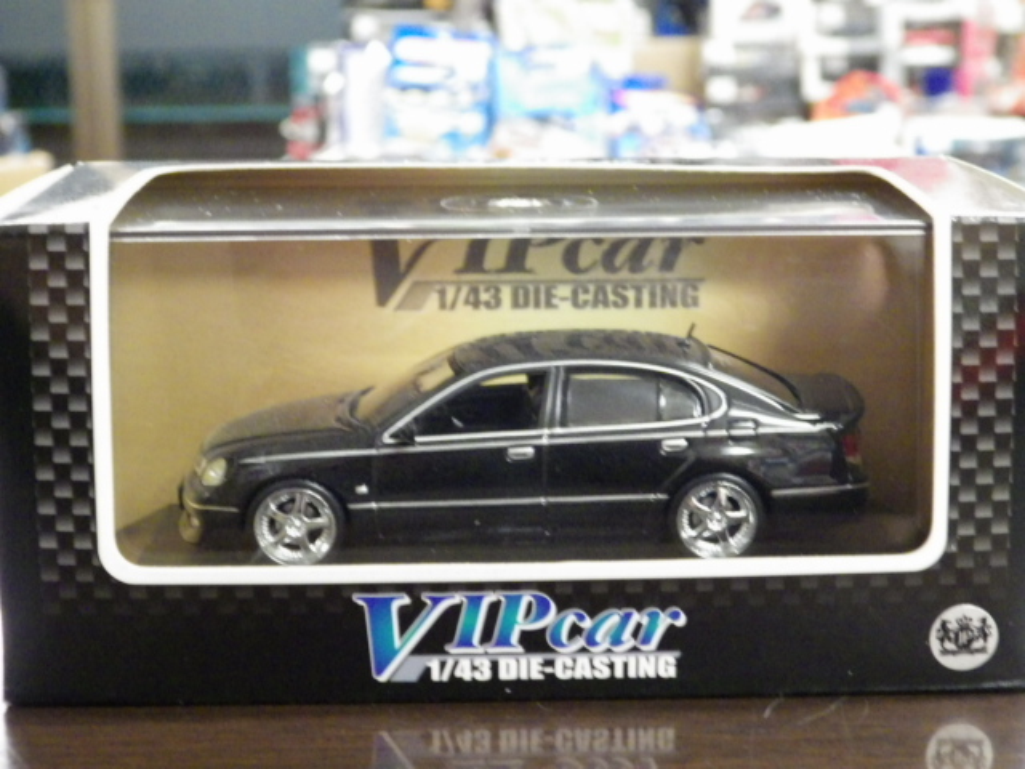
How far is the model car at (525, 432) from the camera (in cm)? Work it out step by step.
Opposite edges: (180, 483), (863, 470)
Physical span ≈ 11.1 cm
Span in the image = √((863 − 180)² + (483 − 470)²) = 683 px
Focal length ≈ 2100 px
Distance from the camera = focal length × physical span ÷ span in the image = 2100 × 11.1 ÷ 683 = 34.1 cm
